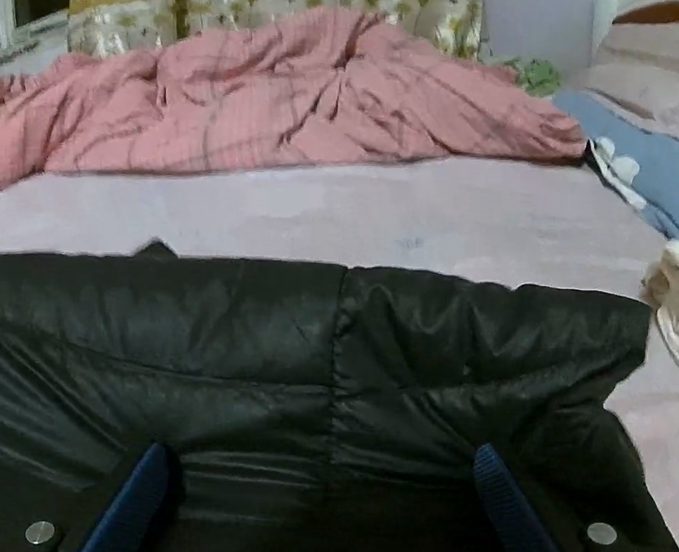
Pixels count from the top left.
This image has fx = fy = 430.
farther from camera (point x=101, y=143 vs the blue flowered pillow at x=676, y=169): point x=101, y=143
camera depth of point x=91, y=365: 12.3 cm
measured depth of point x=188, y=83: 64.7 cm
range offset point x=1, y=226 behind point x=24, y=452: 31.2 cm
